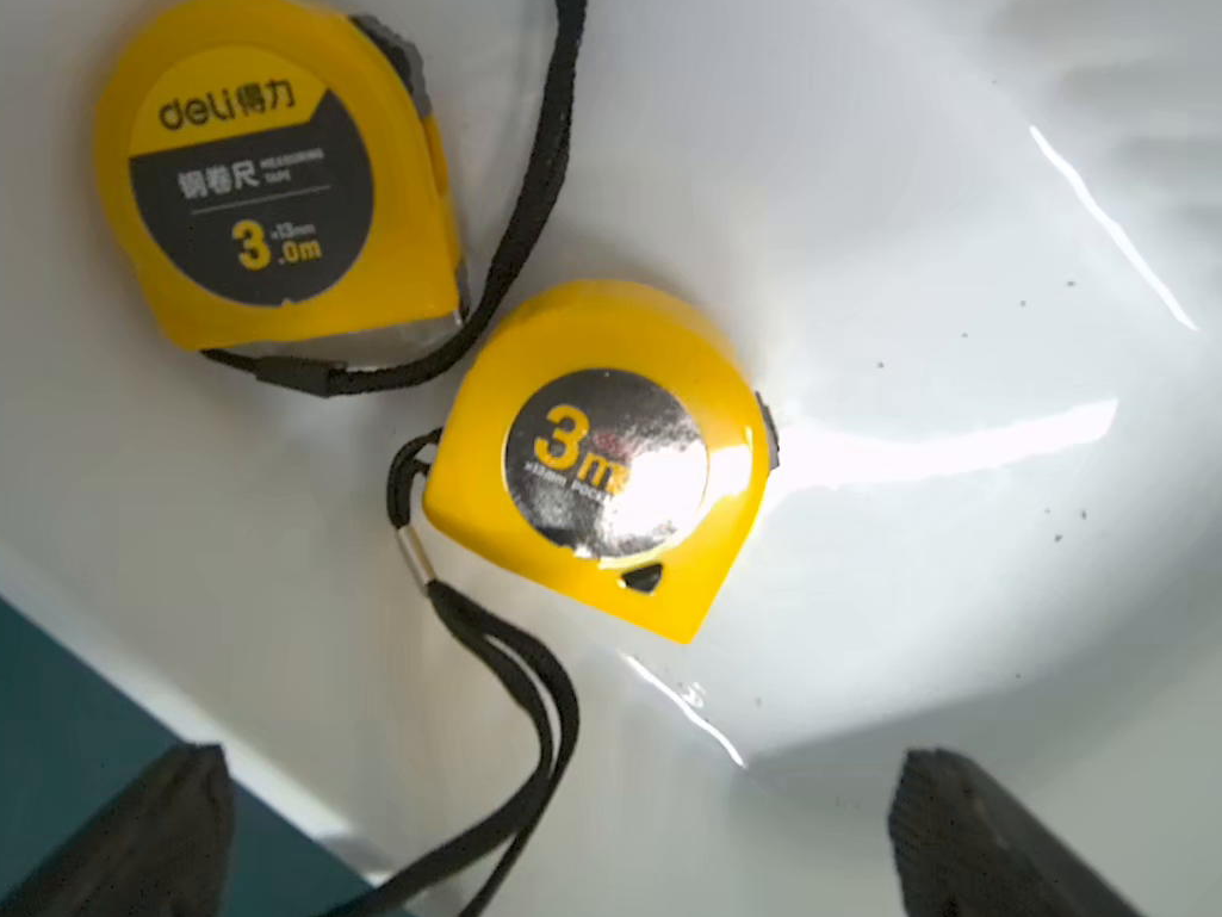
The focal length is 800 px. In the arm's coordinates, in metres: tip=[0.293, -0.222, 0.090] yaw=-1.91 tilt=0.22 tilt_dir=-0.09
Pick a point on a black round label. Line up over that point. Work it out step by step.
Black round label: at (605, 444)
Where the gripper would land: (581, 566)
Error right in the image: about 0.005 m
Error up in the image: about 0.023 m
Image right, in the arm's axes = (cos(yaw), sin(yaw)) = (cos(-1.91), sin(-1.91)) = (-0.333, -0.943)
Image up, in the arm's axes = (-sin(yaw), cos(yaw)) = (0.943, -0.333)
Move = error right * image right + error up * image up = 0.005 * (-0.333, -0.943) + 0.023 * (0.943, -0.333) = (0.020, -0.012) m
New position = tip + move = (0.293, -0.222) + (0.020, -0.012) = (0.313, -0.234) m
Distance to move = sqrt(0.020^2 + (-0.012)^2) = 0.023 m
Lined up before moving (within 0.02 m)? 0.023 >= 0.02, so no
